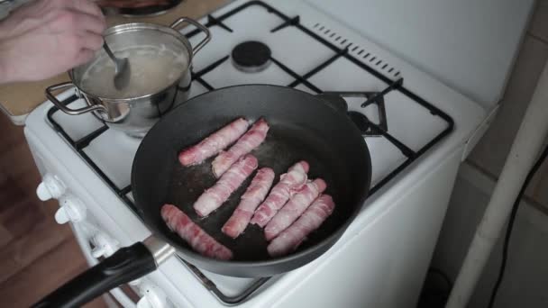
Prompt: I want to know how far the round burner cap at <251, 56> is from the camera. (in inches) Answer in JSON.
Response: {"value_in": 54.8}

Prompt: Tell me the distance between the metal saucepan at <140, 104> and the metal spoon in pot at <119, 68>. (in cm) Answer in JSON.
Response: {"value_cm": 11.4}

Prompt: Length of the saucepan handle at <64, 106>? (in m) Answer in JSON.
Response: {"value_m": 0.097}

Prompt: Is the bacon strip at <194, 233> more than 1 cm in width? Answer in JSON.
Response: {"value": true}

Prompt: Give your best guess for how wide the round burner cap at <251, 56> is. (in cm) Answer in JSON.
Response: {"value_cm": 6.6}

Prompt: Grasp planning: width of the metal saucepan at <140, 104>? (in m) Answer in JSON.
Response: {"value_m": 0.155}

